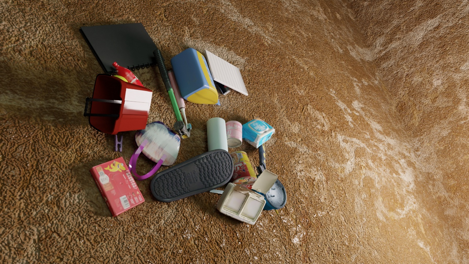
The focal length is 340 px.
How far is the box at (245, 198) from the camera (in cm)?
102.6
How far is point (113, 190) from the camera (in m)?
0.843
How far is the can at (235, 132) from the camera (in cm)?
118.7
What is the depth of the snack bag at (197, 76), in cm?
118.9
